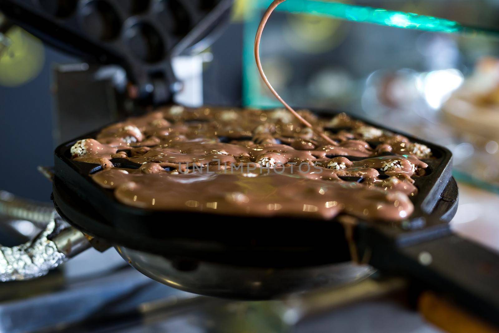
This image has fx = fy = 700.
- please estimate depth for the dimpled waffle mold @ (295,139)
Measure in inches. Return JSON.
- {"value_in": 15.3}
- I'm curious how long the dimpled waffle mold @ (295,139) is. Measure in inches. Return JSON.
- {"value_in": 7.9}
